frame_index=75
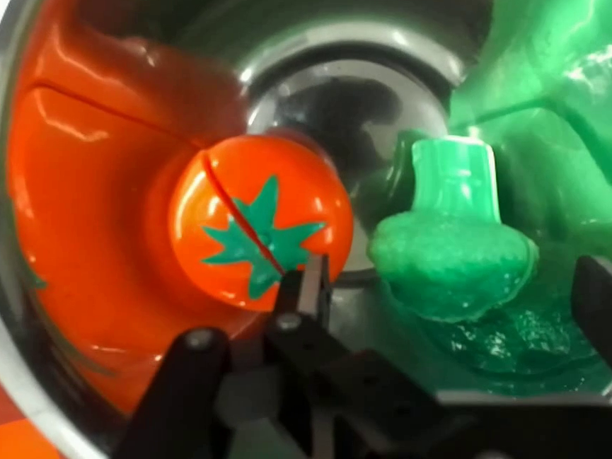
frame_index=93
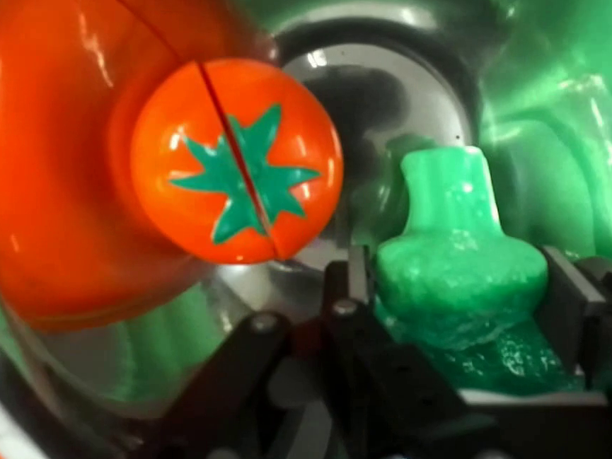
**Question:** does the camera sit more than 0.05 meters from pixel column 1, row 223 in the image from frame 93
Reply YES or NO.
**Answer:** YES

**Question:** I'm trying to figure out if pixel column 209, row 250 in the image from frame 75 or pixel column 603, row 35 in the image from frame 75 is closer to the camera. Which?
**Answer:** Pixel column 603, row 35 in the image from frame 75

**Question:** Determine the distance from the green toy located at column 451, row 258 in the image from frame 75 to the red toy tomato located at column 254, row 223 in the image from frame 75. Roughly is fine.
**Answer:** 0.06 meters

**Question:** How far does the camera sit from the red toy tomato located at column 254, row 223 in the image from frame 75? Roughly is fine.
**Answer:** 0.16 meters

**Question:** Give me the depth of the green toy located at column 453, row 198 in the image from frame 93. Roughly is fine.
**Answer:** 0.16 meters

